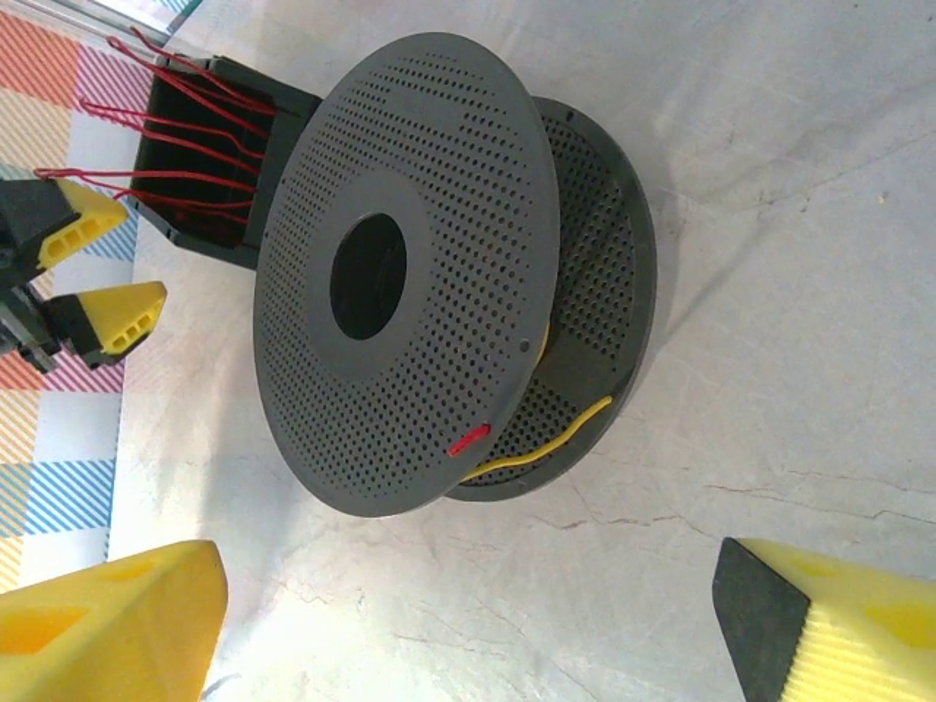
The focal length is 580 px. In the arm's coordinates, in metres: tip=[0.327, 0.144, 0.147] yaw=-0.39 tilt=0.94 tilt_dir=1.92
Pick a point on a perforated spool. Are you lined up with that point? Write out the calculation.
Perforated spool: at (438, 190)
Going straight down, the gripper lands at: (749, 509)
Offset right in the picture: about -0.078 m
Offset up in the picture: about 0.116 m
Picture right, in the arm's axes = (cos(yaw), sin(yaw)) = (cos(-0.39), sin(-0.39)) = (0.925, -0.380)
Picture up, in the arm's axes = (-sin(yaw), cos(yaw)) = (0.380, 0.925)
Move = offset right * picture right + offset up * picture up = -0.078 * (0.925, -0.380) + 0.116 * (0.380, 0.925) = (-0.028, 0.137) m
Goal = tip + move = (0.327, 0.144) + (-0.028, 0.137) = (0.299, 0.281) m
Length of the move = sqrt((-0.028)^2 + 0.137^2) = 0.140 m
Lined up (within 0.02 m)? 0.140 >= 0.02, so no
